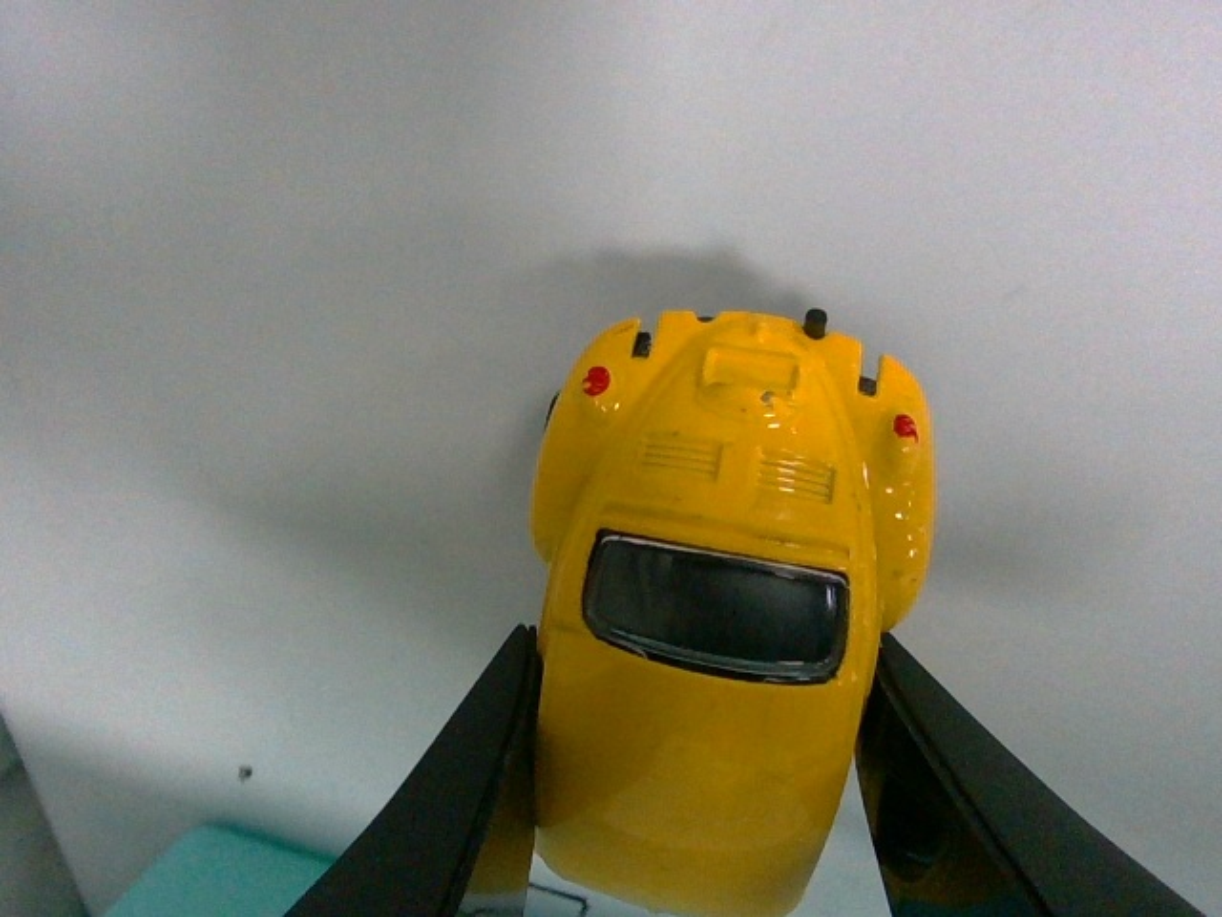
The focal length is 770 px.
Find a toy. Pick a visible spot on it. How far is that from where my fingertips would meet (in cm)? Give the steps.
Where the fingertips would meet: pixel (677, 630), depth ≈ 10.2 cm
Toy: pixel (709, 650), depth ≈ 7.4 cm
Forward = object depth − fingertip depth = 7.4 − 10.2 = -2.8 cm
Right of the fingertips ≈ 0.1 cm
Down from the fingertips ≈ -0.4 cm
Distance = √(forward² + right² + down²) = √((-2.8)² + 0.1² + (-0.4)²) = 2.8 cm
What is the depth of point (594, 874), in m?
0.083
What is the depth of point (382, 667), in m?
0.152
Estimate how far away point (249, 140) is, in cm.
11.1
